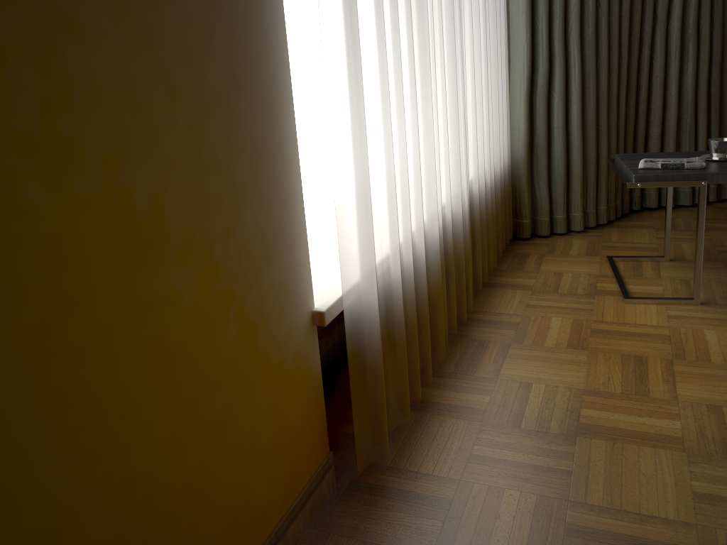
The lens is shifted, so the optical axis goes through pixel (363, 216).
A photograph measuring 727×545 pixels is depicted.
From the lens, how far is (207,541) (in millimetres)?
1092

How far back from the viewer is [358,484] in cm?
157

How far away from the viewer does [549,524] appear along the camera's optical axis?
4.56 ft

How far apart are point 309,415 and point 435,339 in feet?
2.32

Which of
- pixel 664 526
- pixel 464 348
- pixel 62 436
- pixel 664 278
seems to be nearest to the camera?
pixel 62 436

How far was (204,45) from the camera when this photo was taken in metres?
1.05

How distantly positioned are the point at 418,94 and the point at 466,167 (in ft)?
1.74

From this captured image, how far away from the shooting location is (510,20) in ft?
10.4

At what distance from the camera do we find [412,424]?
5.91 feet

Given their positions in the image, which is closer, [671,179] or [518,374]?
[518,374]

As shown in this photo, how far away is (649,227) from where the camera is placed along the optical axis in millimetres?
3483

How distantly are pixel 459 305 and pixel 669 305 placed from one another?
0.85 meters

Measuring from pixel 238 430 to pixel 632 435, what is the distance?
1091 mm

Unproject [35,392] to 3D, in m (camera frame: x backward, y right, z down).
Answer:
(-0.76, -0.40, 0.21)

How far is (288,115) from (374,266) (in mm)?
410

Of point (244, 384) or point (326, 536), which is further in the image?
point (326, 536)

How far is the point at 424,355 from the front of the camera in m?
1.92

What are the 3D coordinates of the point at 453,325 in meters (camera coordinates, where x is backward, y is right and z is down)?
(-2.26, 0.32, 0.39)

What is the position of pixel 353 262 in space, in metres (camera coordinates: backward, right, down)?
(-1.45, -0.02, 0.11)

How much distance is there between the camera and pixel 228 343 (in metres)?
1.14

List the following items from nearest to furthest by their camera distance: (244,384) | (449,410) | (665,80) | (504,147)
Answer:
1. (244,384)
2. (449,410)
3. (504,147)
4. (665,80)

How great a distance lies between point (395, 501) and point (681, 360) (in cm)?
112

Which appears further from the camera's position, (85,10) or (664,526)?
(664,526)
